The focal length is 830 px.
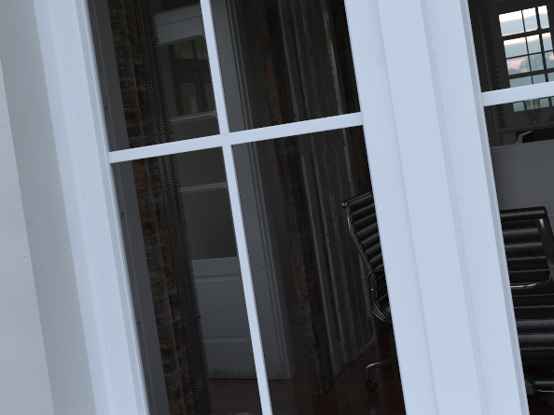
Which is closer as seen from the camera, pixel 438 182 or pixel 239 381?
pixel 438 182

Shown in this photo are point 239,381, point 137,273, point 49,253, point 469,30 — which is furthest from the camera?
point 239,381

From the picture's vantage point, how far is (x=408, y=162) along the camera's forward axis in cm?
138

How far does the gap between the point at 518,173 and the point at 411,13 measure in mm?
2412

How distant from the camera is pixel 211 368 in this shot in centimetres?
510

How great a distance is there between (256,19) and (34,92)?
9.53ft

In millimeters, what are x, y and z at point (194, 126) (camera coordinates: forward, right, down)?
(4943, -497, -489)

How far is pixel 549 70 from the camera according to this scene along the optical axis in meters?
6.92

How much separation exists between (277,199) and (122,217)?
477 cm

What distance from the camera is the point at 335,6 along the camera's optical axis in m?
5.53

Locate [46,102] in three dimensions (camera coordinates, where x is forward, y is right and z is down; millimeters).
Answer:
(1640, -470, -214)

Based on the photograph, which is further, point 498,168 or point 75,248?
point 498,168

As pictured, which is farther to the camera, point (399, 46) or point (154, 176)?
point (154, 176)

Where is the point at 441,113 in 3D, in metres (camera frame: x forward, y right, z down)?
(1.36, 0.26, -0.15)

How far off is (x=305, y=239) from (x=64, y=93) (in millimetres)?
2972

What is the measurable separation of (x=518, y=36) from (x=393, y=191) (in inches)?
236

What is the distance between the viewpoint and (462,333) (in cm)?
138

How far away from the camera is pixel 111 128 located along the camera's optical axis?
10.3 ft

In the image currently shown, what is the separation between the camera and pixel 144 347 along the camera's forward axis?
3205mm

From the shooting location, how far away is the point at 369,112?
55.4 inches

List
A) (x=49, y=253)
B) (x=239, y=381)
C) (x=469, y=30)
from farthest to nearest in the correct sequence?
(x=239, y=381), (x=49, y=253), (x=469, y=30)

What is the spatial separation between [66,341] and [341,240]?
3.64 metres

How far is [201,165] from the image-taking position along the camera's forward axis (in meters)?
4.96
